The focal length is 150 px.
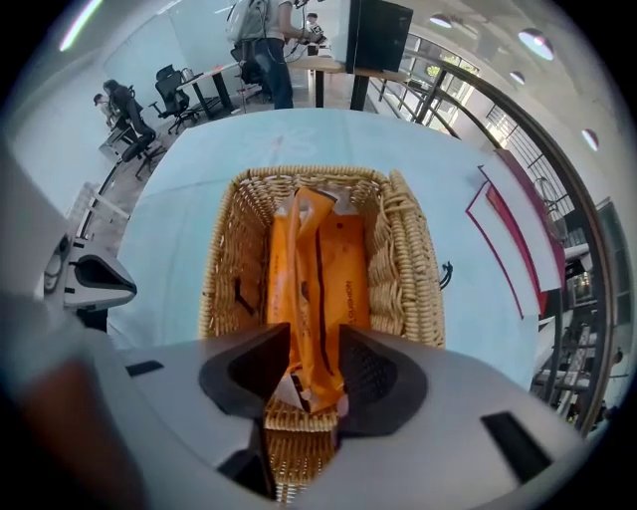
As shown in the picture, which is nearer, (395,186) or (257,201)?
(395,186)

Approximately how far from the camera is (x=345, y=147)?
0.236 m

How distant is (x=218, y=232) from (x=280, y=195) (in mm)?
59

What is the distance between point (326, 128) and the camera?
256 millimetres

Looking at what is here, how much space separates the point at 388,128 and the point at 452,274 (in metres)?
0.325

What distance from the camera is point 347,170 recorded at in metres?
0.102

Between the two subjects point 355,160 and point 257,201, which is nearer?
point 257,201

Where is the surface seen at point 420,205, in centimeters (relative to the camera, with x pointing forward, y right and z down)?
(19.8, 15.6, -7.2)

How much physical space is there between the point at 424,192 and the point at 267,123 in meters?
0.356

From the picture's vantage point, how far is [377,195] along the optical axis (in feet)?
0.344

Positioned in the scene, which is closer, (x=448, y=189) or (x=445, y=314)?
(x=445, y=314)

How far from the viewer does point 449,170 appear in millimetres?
228

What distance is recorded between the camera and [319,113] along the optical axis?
28.1 centimetres

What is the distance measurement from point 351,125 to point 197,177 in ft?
1.087

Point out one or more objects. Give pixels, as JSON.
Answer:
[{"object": "tissue pack", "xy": [320, 283]}]

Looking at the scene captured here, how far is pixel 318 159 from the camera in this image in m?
0.224

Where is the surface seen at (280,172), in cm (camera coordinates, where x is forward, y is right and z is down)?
(10.2, -2.8, -5.9)

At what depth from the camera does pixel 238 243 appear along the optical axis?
0.114 metres
